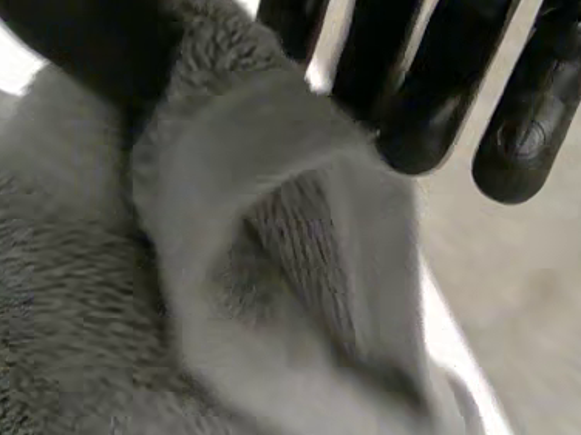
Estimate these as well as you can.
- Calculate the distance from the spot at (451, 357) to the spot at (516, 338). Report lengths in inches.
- 2.9 in
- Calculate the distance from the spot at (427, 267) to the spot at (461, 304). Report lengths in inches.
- 2.3 in
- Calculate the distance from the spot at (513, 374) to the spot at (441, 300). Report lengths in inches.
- 4.2 in
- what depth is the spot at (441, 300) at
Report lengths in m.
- 0.678 m
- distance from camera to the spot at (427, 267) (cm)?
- 69.9 cm
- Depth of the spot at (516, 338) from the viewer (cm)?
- 63.0 cm
